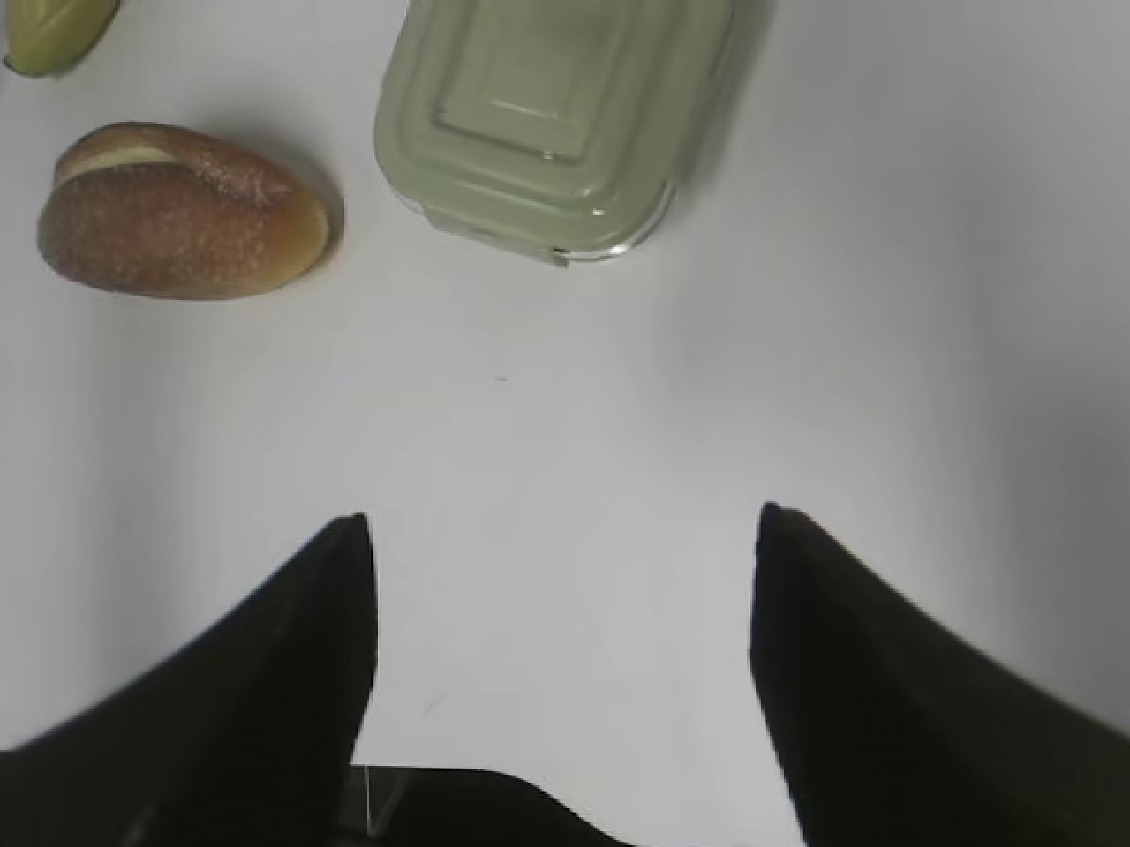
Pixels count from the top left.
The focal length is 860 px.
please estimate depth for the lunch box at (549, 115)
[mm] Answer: roughly 258 mm
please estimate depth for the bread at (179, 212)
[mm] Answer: roughly 299 mm
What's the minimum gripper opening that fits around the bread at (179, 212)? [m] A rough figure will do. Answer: roughly 0.06 m
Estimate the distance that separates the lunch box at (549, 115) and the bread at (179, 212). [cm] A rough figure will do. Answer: roughly 14 cm
